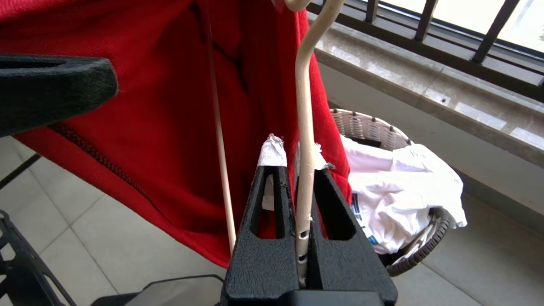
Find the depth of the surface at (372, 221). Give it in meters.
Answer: It's 0.51 m away.
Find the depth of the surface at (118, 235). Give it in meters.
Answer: It's 0.94 m away.
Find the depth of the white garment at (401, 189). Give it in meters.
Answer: It's 0.50 m away.
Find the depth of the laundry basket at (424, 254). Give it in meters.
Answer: It's 0.40 m away.
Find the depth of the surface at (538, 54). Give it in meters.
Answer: It's 0.62 m away.
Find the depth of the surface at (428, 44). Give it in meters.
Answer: It's 0.68 m away.
